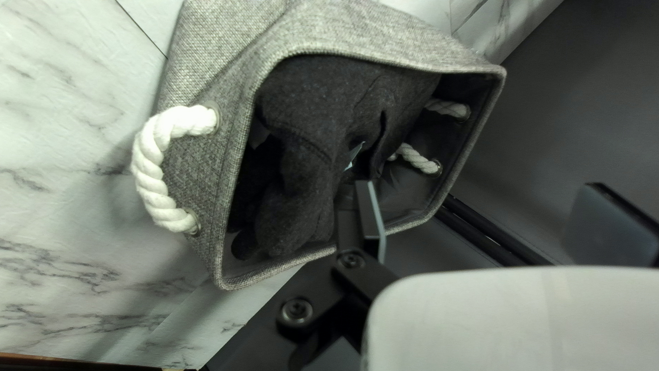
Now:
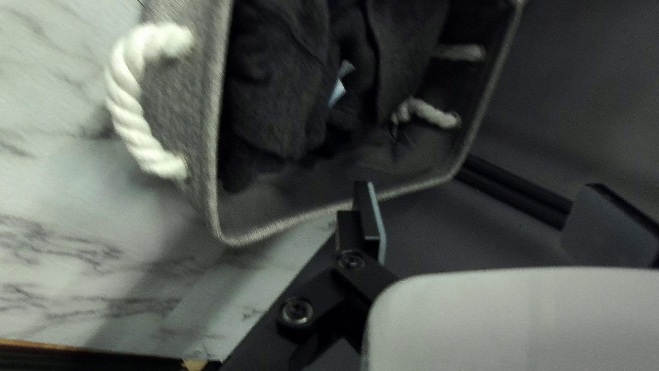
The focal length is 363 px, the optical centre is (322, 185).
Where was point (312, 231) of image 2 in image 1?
hidden
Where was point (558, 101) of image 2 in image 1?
[530, 149]
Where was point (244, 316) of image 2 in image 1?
[224, 330]
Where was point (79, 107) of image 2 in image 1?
[97, 147]
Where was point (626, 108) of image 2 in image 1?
[588, 163]
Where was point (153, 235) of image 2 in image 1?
[150, 258]
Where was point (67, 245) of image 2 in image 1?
[70, 268]
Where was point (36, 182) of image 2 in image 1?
[49, 213]
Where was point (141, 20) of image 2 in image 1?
[163, 74]
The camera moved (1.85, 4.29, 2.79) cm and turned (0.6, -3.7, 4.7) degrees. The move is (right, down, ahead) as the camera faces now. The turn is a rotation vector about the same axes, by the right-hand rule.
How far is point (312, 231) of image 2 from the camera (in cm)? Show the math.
Same point in image 1: hidden, so can't triangulate
Depth by eye: about 51.9 cm
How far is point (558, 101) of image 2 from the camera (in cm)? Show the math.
Same point in image 1: (530, 149)
Lens distortion: small
With the camera's turn undone = (530, 149) rotated by (-0.6, 3.7, -4.7) degrees = (558, 133)
Shift in y = 133 - 101 = 32 px
Pixels from centre = 133 - 185 = -52 px
Depth = (focal length * move down - pixels from centre * move ahead) / shift = (363 * 4.29 - (-52) * 2.79) / 32 = (1557.27 - (-145.08)) / 32 = 1702.35 / 32 = 53.2 cm
